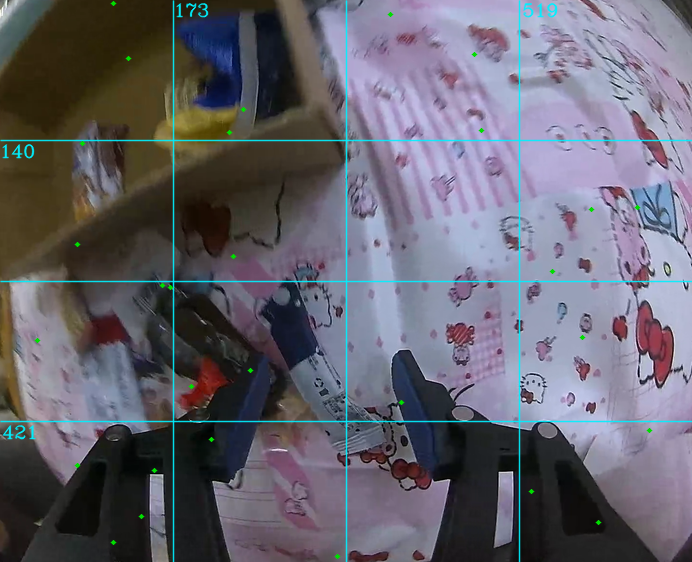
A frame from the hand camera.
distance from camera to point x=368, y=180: 15 centimetres
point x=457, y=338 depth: 14 centimetres
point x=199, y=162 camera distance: 7 centimetres
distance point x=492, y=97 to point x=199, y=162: 16 centimetres
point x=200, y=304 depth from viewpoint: 15 centimetres
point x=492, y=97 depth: 13 centimetres
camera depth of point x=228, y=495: 15 centimetres
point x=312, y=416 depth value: 14 centimetres
